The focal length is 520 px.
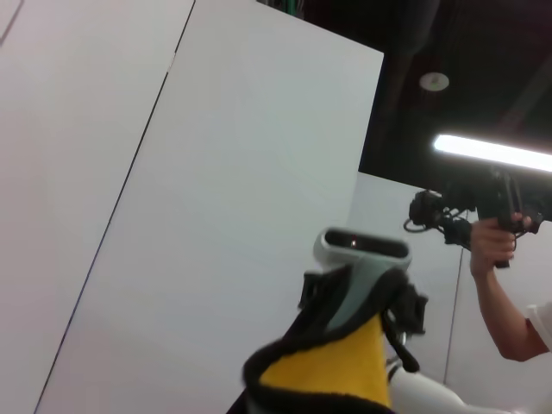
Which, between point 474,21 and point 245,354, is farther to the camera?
point 474,21

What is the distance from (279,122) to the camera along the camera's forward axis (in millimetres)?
950

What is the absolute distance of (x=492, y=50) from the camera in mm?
3764

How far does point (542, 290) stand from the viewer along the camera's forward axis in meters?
1.46

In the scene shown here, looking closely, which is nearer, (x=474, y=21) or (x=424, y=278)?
(x=424, y=278)

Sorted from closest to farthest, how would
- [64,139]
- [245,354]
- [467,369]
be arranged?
[64,139] < [245,354] < [467,369]

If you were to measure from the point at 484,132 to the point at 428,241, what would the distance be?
3624 mm

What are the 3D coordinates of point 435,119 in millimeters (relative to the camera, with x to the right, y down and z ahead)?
(1486, -818, 4763)

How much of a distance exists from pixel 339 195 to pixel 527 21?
10.377 ft

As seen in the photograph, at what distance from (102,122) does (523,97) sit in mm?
4064

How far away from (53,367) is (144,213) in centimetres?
26.1

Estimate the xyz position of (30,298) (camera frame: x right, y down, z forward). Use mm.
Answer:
(-310, 115, 688)

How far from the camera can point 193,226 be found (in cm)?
86.1

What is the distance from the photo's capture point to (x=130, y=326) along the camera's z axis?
798 mm

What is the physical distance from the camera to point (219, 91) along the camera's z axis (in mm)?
938

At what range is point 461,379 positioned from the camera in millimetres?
1345

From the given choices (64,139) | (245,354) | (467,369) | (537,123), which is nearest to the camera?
(64,139)

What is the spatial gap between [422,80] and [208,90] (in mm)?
3712

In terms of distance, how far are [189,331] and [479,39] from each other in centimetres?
354.8

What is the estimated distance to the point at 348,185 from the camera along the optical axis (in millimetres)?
944

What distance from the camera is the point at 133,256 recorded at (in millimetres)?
827

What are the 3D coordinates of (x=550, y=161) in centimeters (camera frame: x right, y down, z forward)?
(208.8, -36.1, 395.3)

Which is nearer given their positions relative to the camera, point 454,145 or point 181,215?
point 181,215
